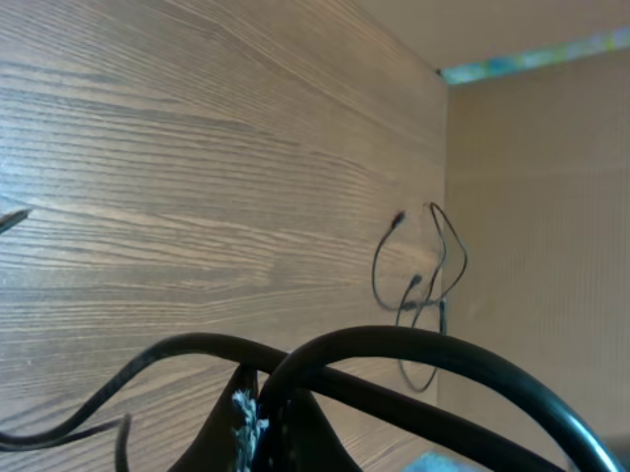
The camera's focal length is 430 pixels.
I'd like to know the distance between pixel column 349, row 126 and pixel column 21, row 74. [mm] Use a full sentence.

The direct distance between pixel column 349, row 126 and pixel column 21, row 74 works out to 464 mm.

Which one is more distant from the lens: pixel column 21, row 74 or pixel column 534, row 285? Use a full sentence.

Between pixel column 21, row 74 and pixel column 534, row 285, the more distant from the lens is pixel column 534, row 285.

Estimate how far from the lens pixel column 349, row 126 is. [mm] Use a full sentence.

The photo places pixel column 349, row 126 at a depth of 680 mm.

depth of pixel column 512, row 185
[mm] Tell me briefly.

Pixel column 512, row 185 is at a depth of 898 mm.

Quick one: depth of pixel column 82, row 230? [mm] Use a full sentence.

The range from the camera to pixel column 82, row 230 is 356 mm.

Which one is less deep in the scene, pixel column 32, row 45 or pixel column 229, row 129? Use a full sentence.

Depth-wise, of pixel column 32, row 45 and pixel column 229, row 129, the nearer is pixel column 32, row 45.

